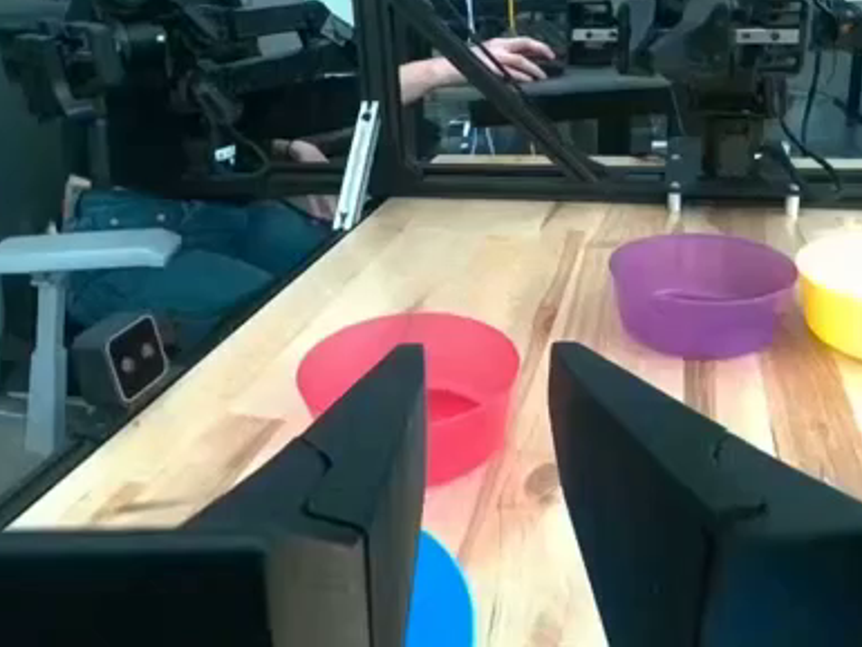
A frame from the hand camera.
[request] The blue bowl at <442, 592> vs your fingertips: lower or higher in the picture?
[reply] The blue bowl at <442, 592> is lower in the picture.
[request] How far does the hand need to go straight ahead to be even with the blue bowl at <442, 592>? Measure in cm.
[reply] Along where the gripper points, the separation between its tips and the blue bowl at <442, 592> is 9.7 centimetres.
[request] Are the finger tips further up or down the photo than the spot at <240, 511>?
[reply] The finger tips are further up in the photo.
